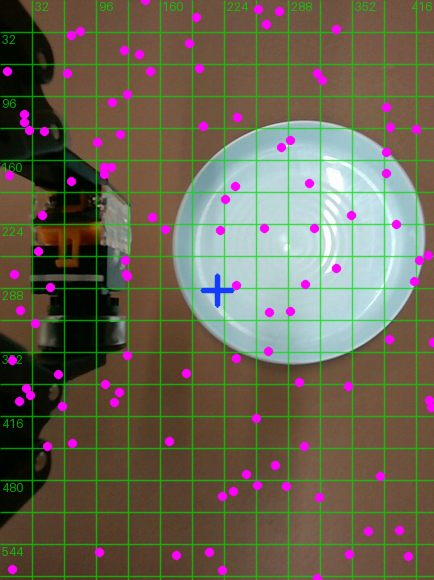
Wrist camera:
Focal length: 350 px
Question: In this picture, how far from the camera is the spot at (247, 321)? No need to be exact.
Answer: 279 millimetres

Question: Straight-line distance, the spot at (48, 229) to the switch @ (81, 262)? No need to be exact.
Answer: 18 millimetres

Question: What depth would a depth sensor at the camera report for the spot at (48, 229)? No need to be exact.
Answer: 130 millimetres

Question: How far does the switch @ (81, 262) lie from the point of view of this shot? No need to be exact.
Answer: 129 millimetres

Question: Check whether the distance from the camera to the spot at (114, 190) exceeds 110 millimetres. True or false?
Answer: true

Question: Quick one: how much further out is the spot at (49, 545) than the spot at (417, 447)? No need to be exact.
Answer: 73 millimetres

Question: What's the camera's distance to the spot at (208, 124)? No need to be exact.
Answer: 305 millimetres

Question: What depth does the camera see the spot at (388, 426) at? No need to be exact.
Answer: 256 millimetres

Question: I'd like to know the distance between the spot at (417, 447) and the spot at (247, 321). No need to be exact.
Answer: 152 millimetres

